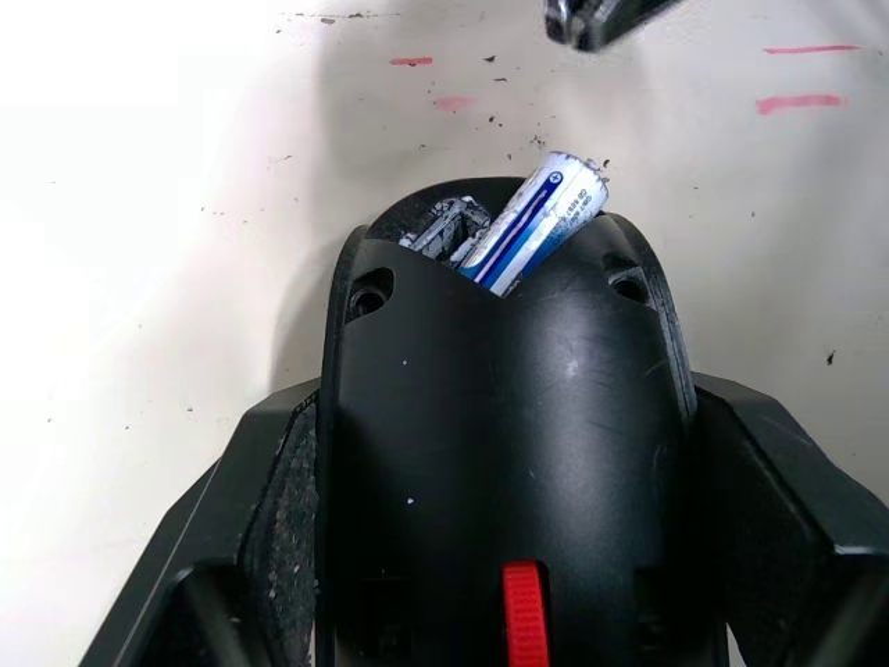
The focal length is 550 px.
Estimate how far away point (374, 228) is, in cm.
9.9
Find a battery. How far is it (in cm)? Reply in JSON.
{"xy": [535, 224], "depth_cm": 8.9}
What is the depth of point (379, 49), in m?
0.155
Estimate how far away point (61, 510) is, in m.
0.098
